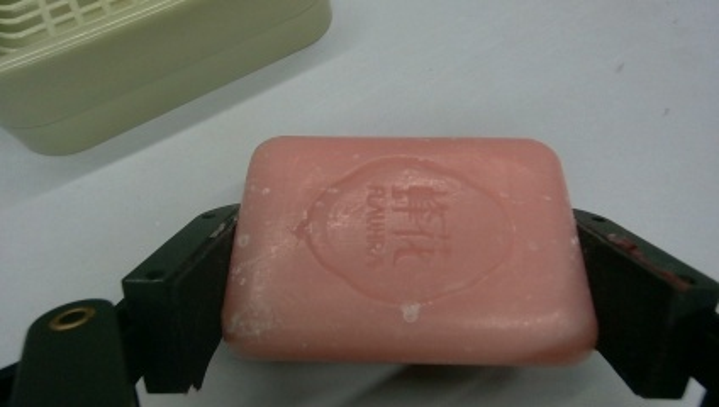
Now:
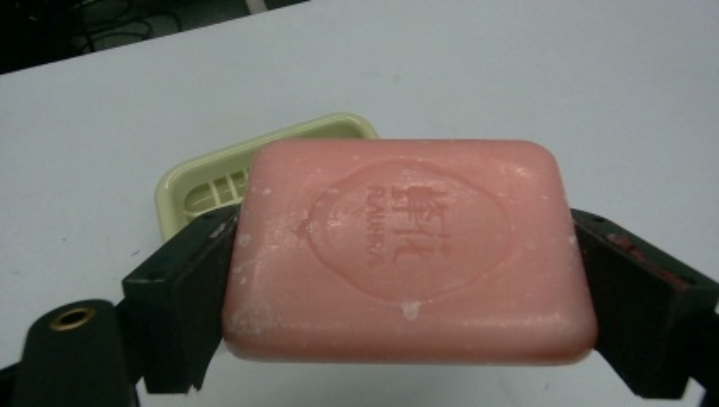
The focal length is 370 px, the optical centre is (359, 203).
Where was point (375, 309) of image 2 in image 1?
moved
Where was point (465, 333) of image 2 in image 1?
moved
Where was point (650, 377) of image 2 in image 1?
on the gripper
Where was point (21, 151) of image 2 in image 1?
out of view
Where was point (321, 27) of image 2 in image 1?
out of view
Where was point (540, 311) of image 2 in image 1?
moved
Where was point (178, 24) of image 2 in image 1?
out of view
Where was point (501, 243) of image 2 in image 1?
moved
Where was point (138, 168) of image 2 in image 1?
out of view
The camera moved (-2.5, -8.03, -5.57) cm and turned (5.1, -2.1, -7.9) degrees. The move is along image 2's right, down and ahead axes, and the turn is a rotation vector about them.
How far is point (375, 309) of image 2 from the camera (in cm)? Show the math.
Same point in image 1: it moved, so can't triangulate
Estimated depth ≈ 7.1 cm
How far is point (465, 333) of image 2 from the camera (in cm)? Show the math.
Same point in image 1: it moved, so can't triangulate
Estimated depth ≈ 6.9 cm
